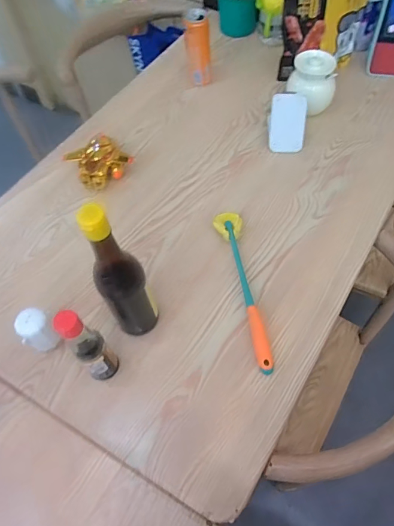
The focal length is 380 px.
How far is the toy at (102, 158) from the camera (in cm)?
77.5
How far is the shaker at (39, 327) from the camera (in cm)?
59.3
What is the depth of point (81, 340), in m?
0.50
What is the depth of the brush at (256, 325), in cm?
65.7
